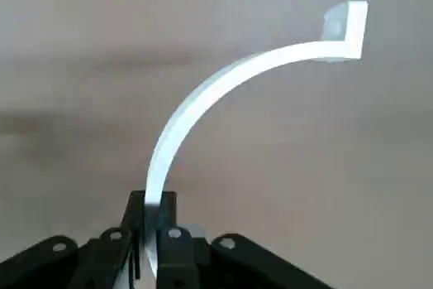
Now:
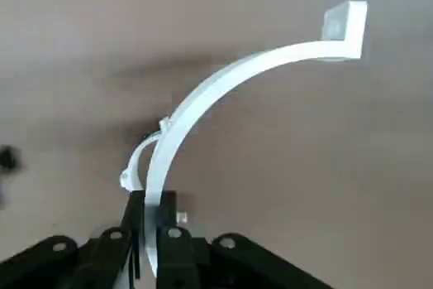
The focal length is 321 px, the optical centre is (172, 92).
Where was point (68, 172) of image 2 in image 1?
out of view
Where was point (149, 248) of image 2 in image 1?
moved
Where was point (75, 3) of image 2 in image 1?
out of view
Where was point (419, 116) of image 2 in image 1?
[164, 116]
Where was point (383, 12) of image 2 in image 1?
[137, 35]
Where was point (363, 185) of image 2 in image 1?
[129, 168]
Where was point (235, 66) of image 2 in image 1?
moved
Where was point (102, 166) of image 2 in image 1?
out of view
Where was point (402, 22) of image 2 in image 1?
[150, 44]
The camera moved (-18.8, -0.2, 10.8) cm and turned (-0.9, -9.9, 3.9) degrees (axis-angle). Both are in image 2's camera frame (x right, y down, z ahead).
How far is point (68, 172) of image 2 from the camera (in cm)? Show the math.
Match in image 1: out of view, so can't triangulate
Depth ≈ 43.3 cm
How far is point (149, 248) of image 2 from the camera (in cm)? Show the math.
Match in image 1: it moved, so can't triangulate
Depth ≈ 13.8 cm
